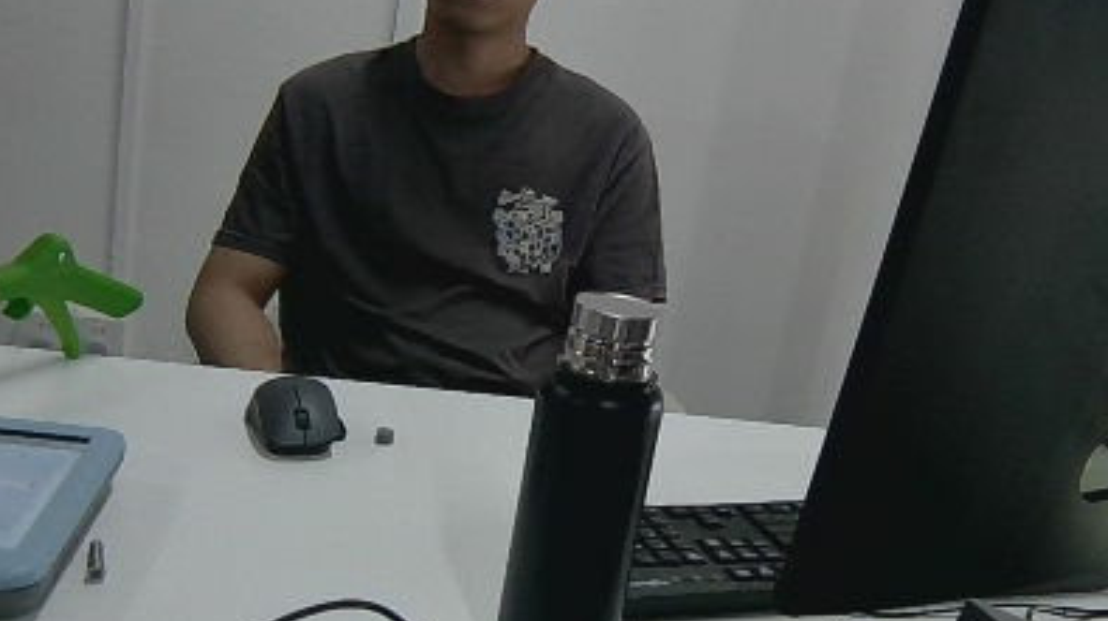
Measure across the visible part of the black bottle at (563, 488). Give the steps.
Real span ~ 6.5 cm
Endpoints: (523, 480), (639, 503)
Span in the image = sqrt((639 - 523)**2 + (503 - 480)**2) = 118 px
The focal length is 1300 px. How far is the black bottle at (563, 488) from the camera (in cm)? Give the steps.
Distance = focal length * real span / span in the image = 1300 * 6.5 / 118 = 71.6 cm
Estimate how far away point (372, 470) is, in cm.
98.0
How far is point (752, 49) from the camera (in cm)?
239.0
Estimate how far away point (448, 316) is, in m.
1.480
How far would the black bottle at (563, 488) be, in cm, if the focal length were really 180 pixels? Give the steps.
Distance = focal length * real span / span in the image = 180 * 6.5 / 118 = 9.9 cm
